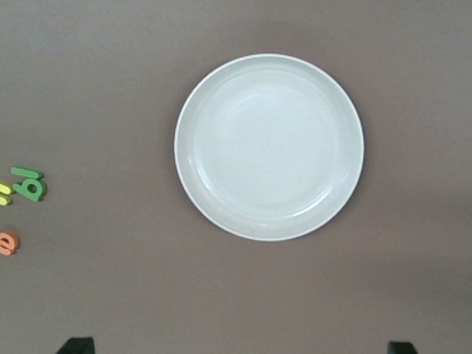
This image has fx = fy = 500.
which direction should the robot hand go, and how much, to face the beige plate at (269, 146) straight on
Shift 0.5cm to the right and 4.4cm up.
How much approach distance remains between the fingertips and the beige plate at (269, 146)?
About 38.2cm along the axis.
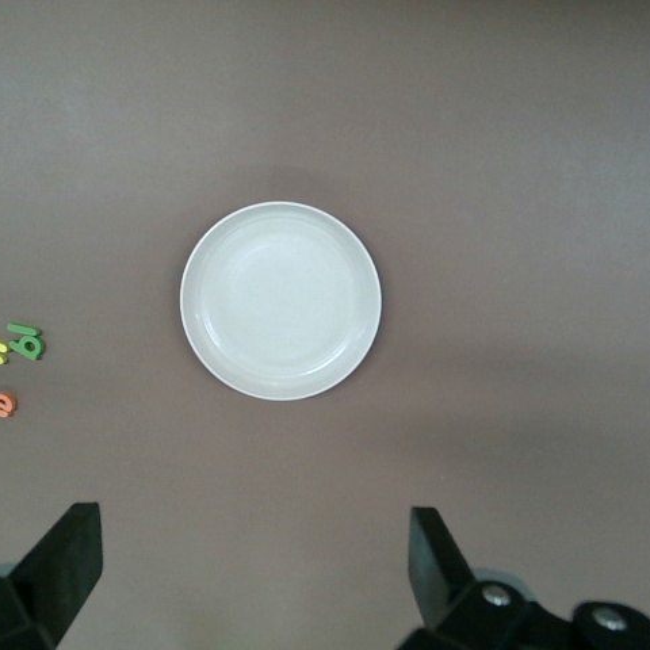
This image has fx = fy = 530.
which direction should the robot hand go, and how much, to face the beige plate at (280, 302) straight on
Shift 0.0cm to the right and 4.1cm up.
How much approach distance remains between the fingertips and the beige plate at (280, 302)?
About 38.1cm along the axis.
